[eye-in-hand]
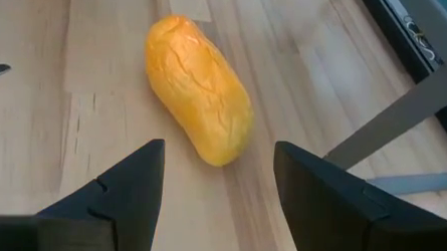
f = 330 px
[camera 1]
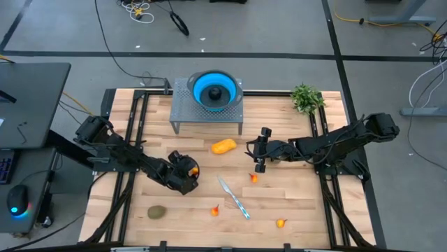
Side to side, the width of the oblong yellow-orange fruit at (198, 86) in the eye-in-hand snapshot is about 5.4 cm.
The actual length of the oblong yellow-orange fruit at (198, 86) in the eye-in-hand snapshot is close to 11.2 cm.
